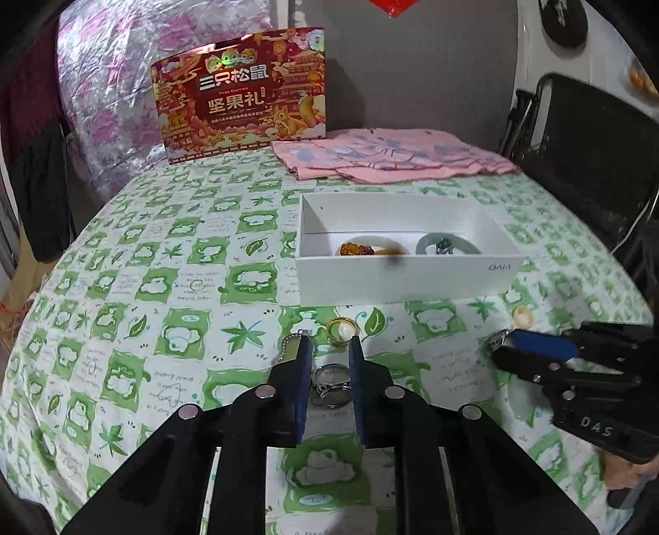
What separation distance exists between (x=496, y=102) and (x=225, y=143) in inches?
35.79

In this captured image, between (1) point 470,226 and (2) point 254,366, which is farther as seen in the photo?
(1) point 470,226

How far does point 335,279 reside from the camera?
168 mm

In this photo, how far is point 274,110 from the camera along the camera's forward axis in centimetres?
44.7

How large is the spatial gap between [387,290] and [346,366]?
0.062m

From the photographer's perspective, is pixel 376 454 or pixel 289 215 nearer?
pixel 376 454

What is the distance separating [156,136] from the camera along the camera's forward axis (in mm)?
519

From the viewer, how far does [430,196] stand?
0.226 metres

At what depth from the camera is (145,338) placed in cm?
15.5

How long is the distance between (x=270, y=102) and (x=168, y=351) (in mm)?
515

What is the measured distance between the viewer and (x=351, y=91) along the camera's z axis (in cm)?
58.9

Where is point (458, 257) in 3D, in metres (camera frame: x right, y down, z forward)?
(0.089, -0.016, 0.160)

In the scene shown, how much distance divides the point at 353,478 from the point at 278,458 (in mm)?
41

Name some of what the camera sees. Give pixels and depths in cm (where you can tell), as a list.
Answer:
- dark patterned ring (331, 384)
- tablecloth (185, 288): 19.3 cm
- gold ring (341, 330)

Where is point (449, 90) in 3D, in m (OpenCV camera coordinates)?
(0.384, -0.616, 0.583)

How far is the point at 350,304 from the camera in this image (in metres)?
0.187

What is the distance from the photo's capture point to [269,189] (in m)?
0.321

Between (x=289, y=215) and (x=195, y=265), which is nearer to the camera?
(x=195, y=265)
